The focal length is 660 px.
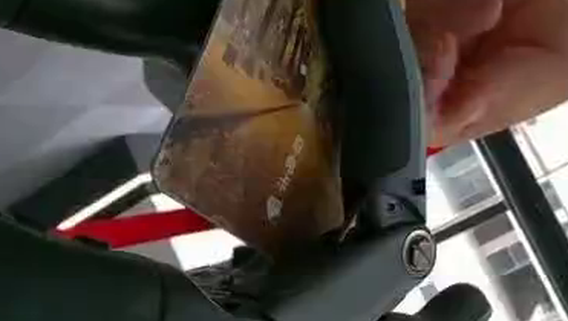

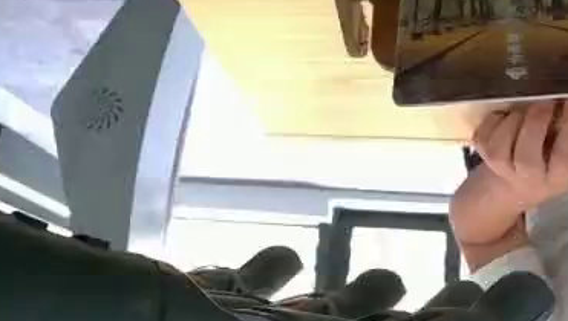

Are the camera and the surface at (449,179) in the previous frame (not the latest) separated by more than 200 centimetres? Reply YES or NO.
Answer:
YES
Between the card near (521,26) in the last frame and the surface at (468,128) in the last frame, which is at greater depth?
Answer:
The surface at (468,128) in the last frame
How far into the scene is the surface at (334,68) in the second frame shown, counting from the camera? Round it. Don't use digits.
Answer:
Fifty-one centimetres
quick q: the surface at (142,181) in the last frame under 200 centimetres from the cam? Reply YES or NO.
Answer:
YES
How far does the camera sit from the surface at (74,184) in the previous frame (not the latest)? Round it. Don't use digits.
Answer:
Three hundred fifty-five centimetres
